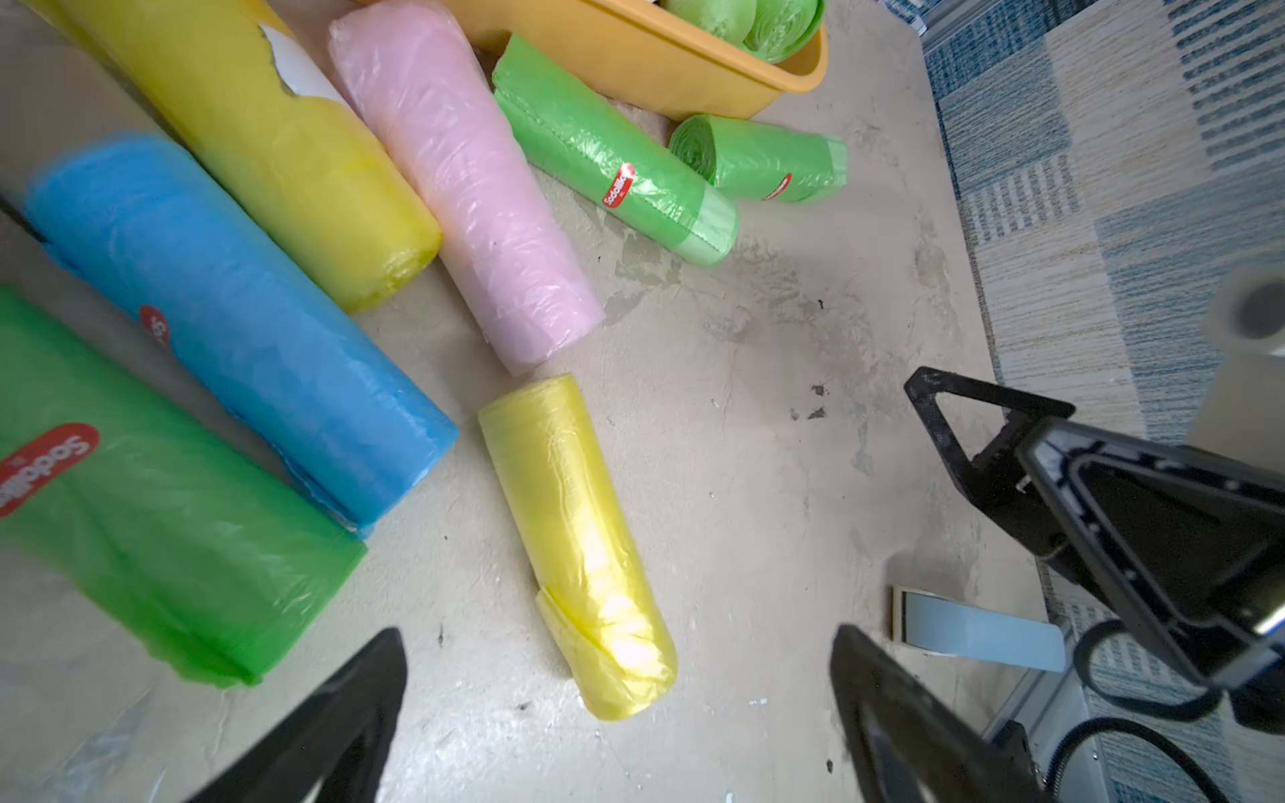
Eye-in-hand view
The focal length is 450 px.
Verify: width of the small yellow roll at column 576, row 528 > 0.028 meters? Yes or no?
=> Yes.
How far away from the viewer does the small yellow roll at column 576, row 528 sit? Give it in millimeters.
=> 176
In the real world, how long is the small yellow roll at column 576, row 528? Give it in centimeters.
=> 13
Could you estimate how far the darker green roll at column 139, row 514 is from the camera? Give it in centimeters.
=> 11
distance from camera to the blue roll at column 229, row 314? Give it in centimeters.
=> 13
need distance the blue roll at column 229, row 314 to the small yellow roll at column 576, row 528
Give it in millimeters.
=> 127
